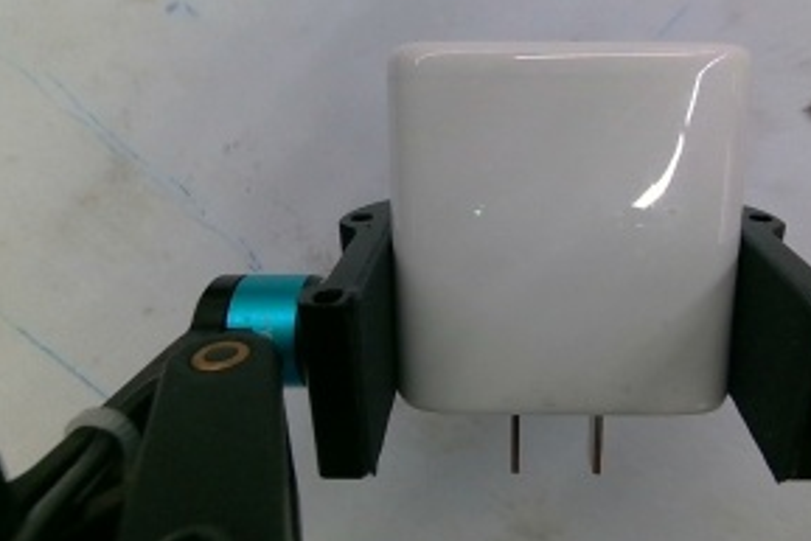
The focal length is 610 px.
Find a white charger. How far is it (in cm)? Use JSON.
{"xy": [568, 163], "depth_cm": 8.3}
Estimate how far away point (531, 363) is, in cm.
8.7
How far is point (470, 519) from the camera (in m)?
0.15
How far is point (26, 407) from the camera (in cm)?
15.4
